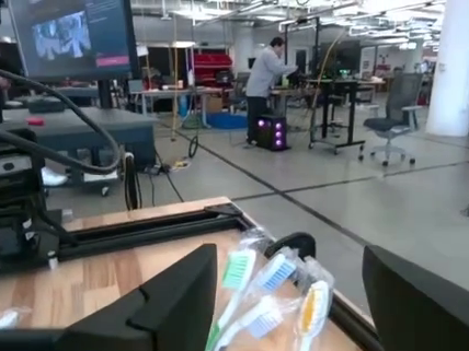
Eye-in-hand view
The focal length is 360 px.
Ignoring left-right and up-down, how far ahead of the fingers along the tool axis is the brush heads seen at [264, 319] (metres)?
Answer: About 0.069 metres, forward only.
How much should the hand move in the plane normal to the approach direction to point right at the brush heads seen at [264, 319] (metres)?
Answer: The gripper should go 0.006 metres to the left and 0.080 metres down.
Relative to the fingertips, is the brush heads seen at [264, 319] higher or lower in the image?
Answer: In the image, the brush heads seen at [264, 319] appears lower than the fingertips.
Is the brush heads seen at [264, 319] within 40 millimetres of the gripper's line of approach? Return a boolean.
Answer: false
